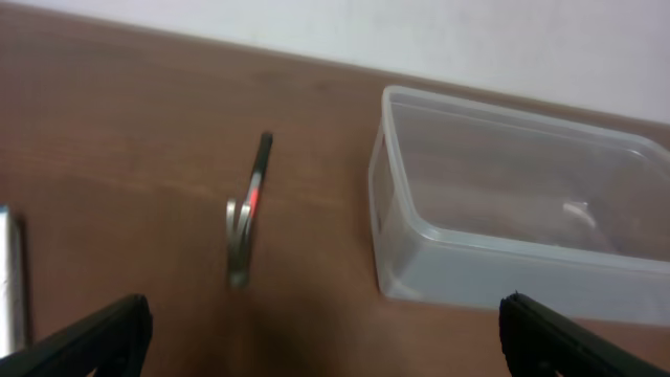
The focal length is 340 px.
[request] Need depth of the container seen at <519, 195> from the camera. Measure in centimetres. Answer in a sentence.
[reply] The camera sees the container seen at <519, 195> at a depth of 41.2 centimeters.
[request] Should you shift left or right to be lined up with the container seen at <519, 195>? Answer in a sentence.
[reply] To center on the container seen at <519, 195>, the arm must translate right.
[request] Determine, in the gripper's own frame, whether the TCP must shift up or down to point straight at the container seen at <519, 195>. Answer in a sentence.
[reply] In the gripper frame, pointing straight at the container seen at <519, 195> requires the gripper to move down.
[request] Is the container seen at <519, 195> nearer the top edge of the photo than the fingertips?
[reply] Yes.
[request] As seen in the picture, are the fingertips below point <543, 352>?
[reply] No.
